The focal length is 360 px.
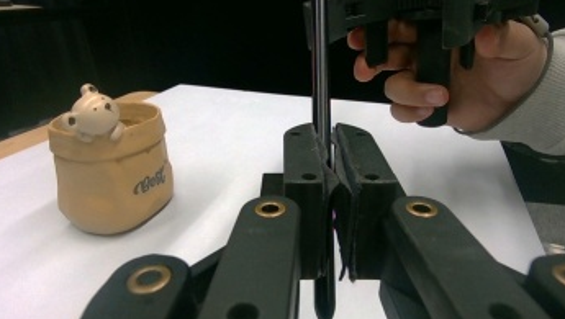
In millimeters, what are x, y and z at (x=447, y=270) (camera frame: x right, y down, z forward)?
(28, 19, 58)

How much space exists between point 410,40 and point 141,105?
214mm

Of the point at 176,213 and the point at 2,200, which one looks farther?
the point at 2,200

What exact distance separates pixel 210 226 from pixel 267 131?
201 millimetres

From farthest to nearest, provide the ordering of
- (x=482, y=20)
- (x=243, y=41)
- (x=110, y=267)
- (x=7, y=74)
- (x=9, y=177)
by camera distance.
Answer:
(x=7, y=74)
(x=243, y=41)
(x=9, y=177)
(x=110, y=267)
(x=482, y=20)

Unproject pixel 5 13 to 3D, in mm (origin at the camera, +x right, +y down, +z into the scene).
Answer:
(-904, -476, 1208)

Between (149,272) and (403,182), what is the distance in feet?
0.982

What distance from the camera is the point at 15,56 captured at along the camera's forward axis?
6.612 ft

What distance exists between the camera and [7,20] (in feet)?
3.992

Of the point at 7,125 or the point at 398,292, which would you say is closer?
the point at 398,292

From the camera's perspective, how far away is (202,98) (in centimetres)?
57.9

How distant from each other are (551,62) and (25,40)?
2.490 meters

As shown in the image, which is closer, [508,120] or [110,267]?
[110,267]

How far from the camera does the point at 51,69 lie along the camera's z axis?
7.168 feet

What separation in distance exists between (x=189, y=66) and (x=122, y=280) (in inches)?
42.82

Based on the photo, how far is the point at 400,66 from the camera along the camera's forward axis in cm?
25.8

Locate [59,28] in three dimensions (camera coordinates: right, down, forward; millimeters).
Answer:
(-1319, -776, 2171)

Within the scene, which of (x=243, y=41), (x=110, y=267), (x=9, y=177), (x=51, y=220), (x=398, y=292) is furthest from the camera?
(x=243, y=41)

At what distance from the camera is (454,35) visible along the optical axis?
14.8 centimetres

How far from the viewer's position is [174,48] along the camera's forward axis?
42.70 inches

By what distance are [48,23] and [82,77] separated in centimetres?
35.5

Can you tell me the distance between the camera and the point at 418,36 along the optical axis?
0.247m

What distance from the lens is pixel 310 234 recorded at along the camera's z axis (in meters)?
0.082
